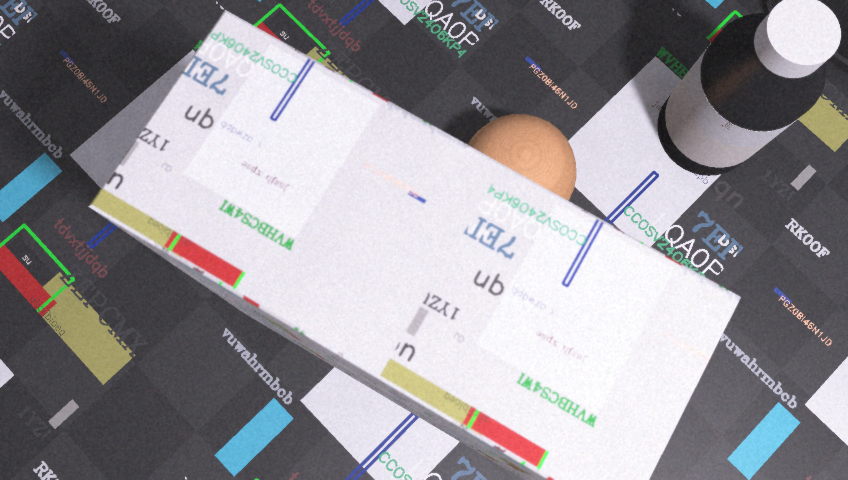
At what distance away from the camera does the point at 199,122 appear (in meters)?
0.23

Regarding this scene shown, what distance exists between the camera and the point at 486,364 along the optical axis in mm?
212

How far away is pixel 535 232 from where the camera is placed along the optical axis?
220 millimetres

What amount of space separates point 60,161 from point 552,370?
33.2 cm

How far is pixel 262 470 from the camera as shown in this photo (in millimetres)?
415

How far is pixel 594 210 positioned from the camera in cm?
44.6

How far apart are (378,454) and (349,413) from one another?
2.5 cm

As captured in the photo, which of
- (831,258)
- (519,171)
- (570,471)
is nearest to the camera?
(570,471)

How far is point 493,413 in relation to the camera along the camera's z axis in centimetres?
21.0

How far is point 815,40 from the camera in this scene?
34.2cm

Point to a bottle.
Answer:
[749,86]

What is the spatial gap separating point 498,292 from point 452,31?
0.920 feet

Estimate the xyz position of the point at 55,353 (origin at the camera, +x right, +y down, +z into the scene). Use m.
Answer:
(-0.184, 0.057, 0.425)

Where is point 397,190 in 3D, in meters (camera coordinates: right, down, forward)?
(-0.007, -0.013, 0.222)

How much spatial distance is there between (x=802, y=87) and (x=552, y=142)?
10.9 centimetres

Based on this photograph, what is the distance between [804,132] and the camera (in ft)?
1.50

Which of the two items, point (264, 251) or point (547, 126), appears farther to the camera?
point (547, 126)

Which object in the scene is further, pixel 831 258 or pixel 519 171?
pixel 831 258
